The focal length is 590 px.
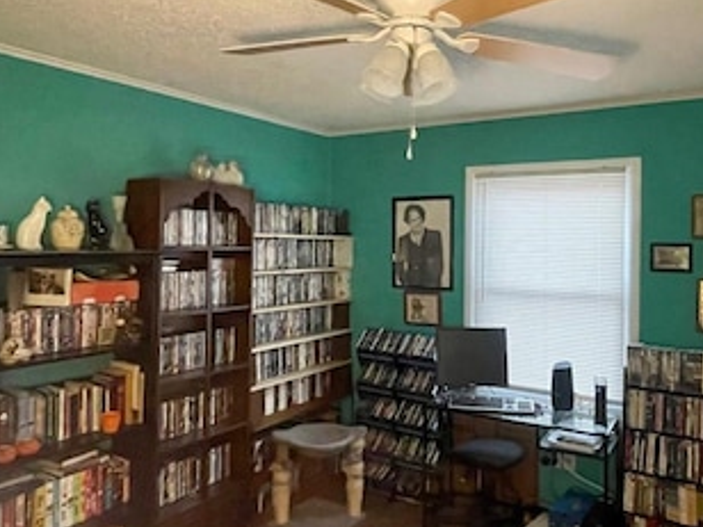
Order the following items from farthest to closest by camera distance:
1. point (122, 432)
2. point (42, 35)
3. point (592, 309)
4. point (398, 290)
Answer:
point (398, 290), point (592, 309), point (122, 432), point (42, 35)

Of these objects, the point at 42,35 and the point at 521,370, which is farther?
the point at 521,370

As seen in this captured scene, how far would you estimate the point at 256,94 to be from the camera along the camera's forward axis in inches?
133

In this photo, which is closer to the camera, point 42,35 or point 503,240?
point 42,35

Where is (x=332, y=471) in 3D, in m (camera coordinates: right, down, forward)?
(-0.11, 1.41, 4.16)

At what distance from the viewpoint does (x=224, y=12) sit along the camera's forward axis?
84.3 inches

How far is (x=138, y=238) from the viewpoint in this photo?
3102 millimetres

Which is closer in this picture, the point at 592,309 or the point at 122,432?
the point at 122,432

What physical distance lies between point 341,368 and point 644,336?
6.77 ft

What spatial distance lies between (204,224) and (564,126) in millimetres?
2214

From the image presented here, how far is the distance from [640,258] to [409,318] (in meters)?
1.58

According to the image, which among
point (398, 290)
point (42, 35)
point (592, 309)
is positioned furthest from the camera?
point (398, 290)

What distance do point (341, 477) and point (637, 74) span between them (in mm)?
3150

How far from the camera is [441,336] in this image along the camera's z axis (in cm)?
355

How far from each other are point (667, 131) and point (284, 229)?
2385mm

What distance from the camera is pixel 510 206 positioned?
12.4 feet

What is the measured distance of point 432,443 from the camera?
3862 millimetres

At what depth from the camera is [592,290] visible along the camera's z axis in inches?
137

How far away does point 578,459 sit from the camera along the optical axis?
11.4 feet

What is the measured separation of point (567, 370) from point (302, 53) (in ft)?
7.32

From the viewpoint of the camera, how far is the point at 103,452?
9.76 feet

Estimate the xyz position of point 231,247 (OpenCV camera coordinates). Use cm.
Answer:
(-66, -10, 345)

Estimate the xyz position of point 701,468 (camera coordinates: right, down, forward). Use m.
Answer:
(1.73, 1.00, 2.83)
